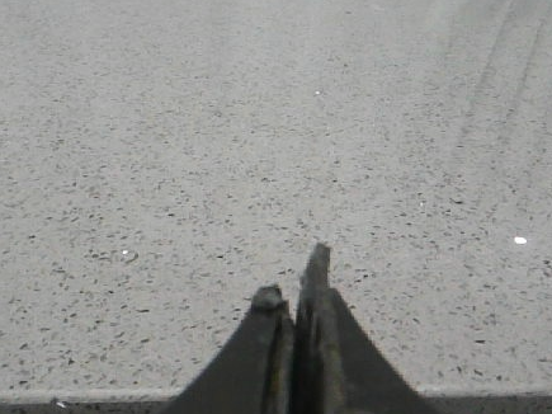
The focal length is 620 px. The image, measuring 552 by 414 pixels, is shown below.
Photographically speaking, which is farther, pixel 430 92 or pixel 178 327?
pixel 430 92

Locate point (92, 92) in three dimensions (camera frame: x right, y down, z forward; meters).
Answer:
(-0.112, -0.070, 0.386)

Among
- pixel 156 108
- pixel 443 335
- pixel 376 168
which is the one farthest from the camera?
pixel 156 108

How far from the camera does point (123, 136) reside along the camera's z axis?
0.33 meters

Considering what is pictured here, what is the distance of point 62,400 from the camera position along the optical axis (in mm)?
185

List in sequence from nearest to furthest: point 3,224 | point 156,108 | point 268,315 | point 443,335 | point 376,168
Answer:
point 268,315
point 443,335
point 3,224
point 376,168
point 156,108

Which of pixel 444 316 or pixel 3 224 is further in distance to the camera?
pixel 3 224

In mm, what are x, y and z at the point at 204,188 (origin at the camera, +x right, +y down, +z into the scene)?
(-33, -9, 289)

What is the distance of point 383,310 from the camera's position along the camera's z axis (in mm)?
217

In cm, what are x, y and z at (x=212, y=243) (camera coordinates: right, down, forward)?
(-2.5, 1.4, 25.1)

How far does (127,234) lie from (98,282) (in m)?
0.03

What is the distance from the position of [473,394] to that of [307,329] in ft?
0.33

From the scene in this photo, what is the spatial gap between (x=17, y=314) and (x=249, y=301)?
77 mm

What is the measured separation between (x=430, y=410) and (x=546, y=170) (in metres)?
0.27

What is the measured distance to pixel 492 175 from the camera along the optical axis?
30.4 cm

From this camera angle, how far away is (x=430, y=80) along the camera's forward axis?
0.42 metres

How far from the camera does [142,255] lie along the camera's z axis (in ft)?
0.80

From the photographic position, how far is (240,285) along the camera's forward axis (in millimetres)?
229

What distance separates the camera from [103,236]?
253 mm

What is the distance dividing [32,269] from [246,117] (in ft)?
0.53

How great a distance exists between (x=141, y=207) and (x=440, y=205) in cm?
13.3

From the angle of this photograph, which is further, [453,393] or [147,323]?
[147,323]

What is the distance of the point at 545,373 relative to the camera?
0.19 metres
